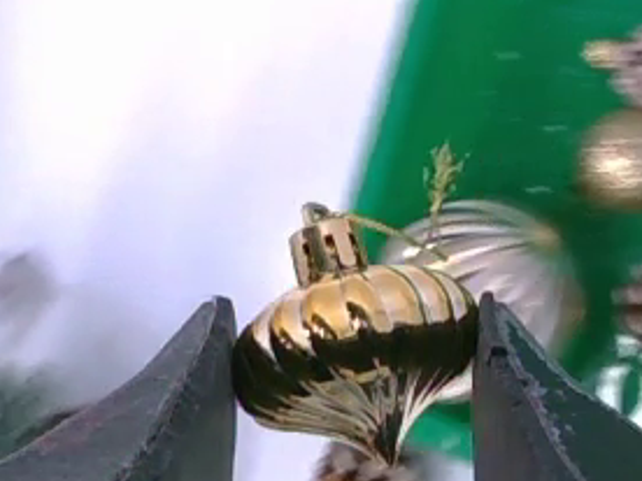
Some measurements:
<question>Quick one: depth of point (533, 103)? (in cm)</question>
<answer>Approx. 36.2cm.</answer>
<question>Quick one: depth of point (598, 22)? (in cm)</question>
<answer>Approx. 35.2cm.</answer>
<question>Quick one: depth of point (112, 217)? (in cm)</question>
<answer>Approx. 46.5cm.</answer>
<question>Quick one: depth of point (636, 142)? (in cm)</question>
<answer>Approx. 30.9cm.</answer>
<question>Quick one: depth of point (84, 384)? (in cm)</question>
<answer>Approx. 46.2cm.</answer>
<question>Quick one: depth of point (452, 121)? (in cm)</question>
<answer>Approx. 35.5cm.</answer>
